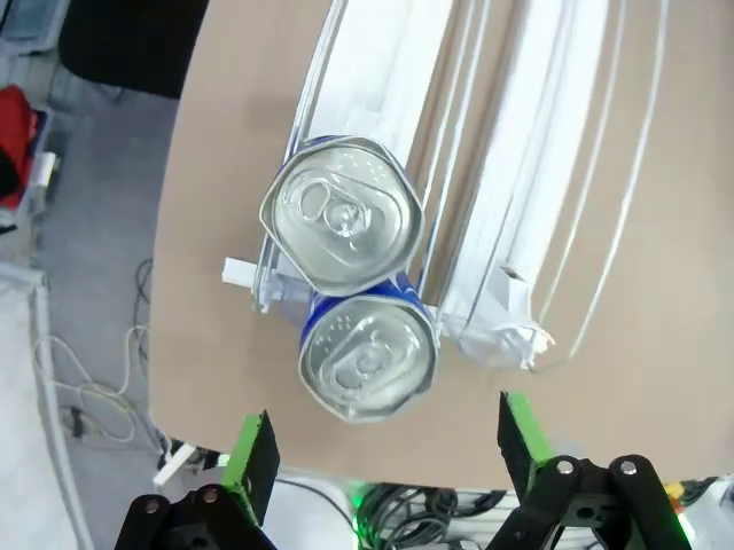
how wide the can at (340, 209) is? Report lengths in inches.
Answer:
The can at (340, 209): about 1.9 in.
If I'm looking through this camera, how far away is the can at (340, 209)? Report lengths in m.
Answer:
It's roughly 0.132 m from the lens.
